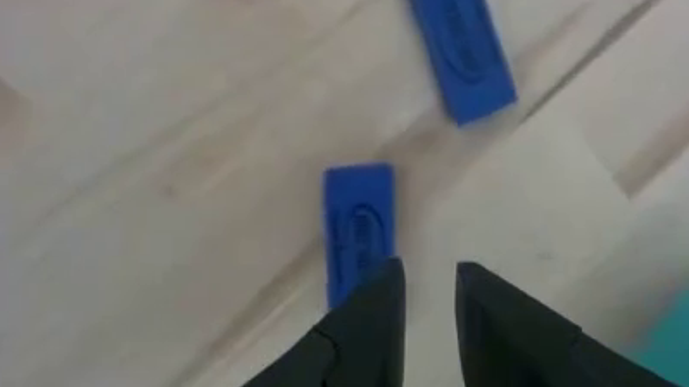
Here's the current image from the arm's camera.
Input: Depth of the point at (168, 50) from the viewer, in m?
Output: ~0.149 metres
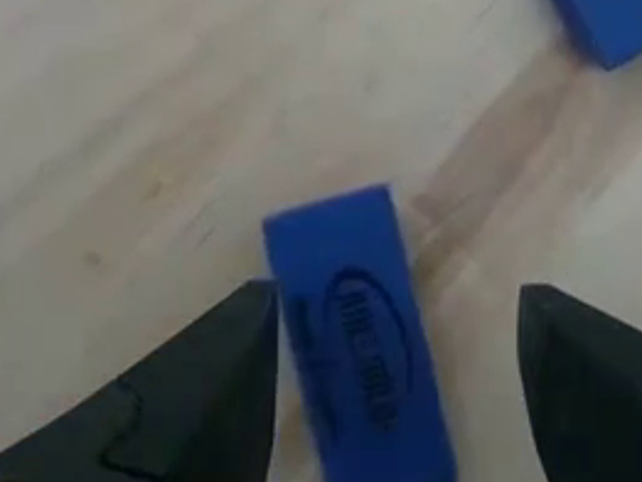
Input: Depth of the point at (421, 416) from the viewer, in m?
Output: ~0.121 metres
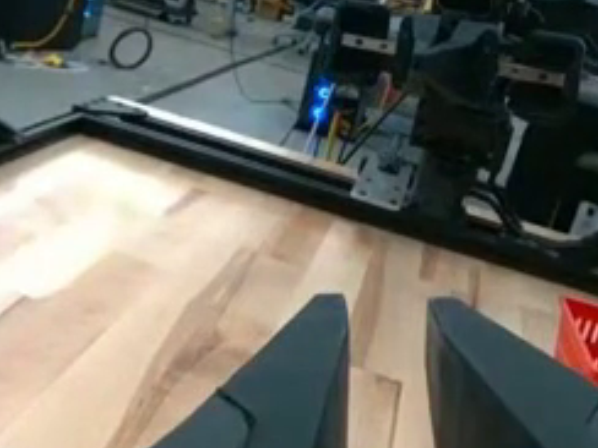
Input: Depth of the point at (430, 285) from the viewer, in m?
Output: ~0.480 metres
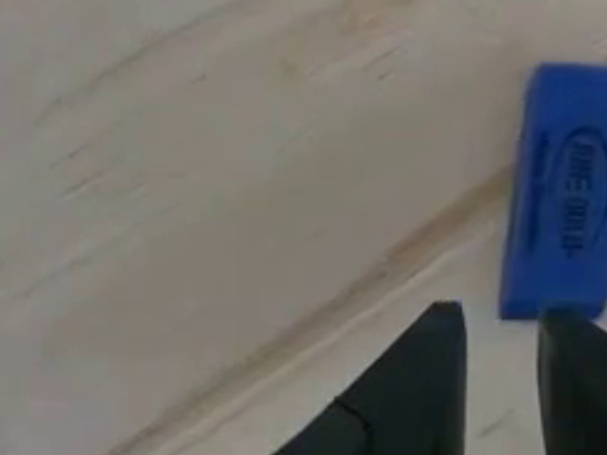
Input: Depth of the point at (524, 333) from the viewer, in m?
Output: ~0.153 metres
